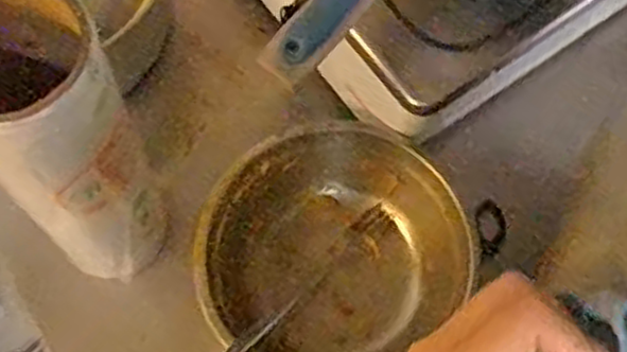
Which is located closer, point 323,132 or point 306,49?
point 306,49

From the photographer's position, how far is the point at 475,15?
2.034ft

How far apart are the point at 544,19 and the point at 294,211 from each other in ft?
0.848

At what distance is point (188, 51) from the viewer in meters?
0.702

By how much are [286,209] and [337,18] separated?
0.728 feet

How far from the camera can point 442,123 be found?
0.661m

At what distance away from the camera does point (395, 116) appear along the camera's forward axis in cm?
64.9

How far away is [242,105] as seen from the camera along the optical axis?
0.725 metres

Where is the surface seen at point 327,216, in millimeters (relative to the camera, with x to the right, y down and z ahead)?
(12, 34, 665)

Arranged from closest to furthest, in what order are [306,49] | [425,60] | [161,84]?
[306,49] < [425,60] < [161,84]

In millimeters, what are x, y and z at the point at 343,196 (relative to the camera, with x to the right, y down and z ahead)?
(25, 17, 663)

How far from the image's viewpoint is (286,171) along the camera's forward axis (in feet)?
2.101

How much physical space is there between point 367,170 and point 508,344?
38.0 cm

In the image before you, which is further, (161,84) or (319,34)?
(161,84)

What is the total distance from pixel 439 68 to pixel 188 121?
235 mm

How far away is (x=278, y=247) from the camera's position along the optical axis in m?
0.657

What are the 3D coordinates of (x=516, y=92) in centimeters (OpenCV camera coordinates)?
(19.4, -8.0, 74.1)

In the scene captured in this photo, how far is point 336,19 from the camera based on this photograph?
18.50 inches

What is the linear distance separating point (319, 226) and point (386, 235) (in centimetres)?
6.0

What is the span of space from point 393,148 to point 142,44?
23.8 centimetres

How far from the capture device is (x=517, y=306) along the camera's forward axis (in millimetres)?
290

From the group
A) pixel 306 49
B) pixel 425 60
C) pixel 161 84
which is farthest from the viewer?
pixel 161 84

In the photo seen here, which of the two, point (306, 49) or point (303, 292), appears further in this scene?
point (303, 292)
